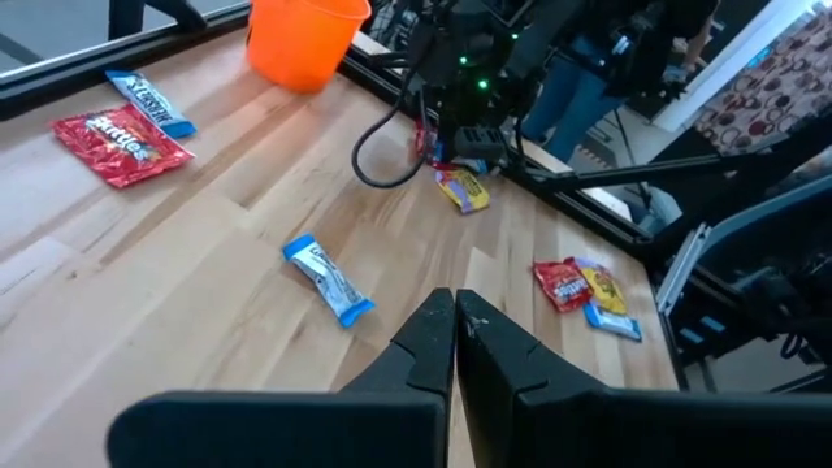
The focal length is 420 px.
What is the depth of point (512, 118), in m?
0.670
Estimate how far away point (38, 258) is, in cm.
27.4
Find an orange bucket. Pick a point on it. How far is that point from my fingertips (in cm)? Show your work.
Where the fingertips would meet: pixel (457, 311), depth: about 11.0 cm
Orange bucket: pixel (304, 30), depth: about 48.4 cm
Ahead = object depth - fingertip depth = 48.4 - 11.0 = 37.4 cm
Right of the fingertips: about -14.2 cm
Down from the fingertips: about -25.8 cm
Total distance = sqrt(ahead^2 + right^2 + down^2) = sqrt(37.4^2 + (-14.2)^2 + (-25.8)^2) = 47.6 cm
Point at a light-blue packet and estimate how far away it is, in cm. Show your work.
Pixel: (304, 252)
Opposite edges: (295, 240), (359, 316)
Size in pixels = sqrt((359 - 295)^2 + (316 - 240)^2) = 99 px
Physical size: about 8.8 cm
Depth = focal length * physical size / size in pixels = 420 * 8.8 / 99 = 37.3 cm
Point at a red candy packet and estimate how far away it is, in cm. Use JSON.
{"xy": [113, 137], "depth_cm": 35.3}
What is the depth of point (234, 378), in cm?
28.5
